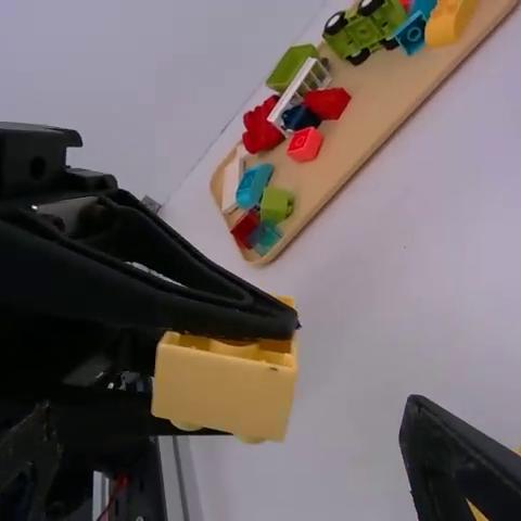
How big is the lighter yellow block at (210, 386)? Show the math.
Actual span ≈ 3.1 cm
Edge pixels: (154, 386), (294, 387)
Span in pixels = √((294 - 154)² + (387 - 386)²) = 140 px
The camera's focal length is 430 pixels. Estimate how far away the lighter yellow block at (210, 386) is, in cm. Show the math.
Distance = focal length · actual span / span in pixels = 430 · 3.1 / 140 = 9.5 cm
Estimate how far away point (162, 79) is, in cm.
70.7
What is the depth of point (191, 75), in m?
0.713
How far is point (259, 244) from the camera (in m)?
0.487
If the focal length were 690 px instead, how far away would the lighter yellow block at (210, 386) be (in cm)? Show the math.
Distance = focal length · actual span / span in pixels = 690 · 3.1 / 140 = 15.3 cm
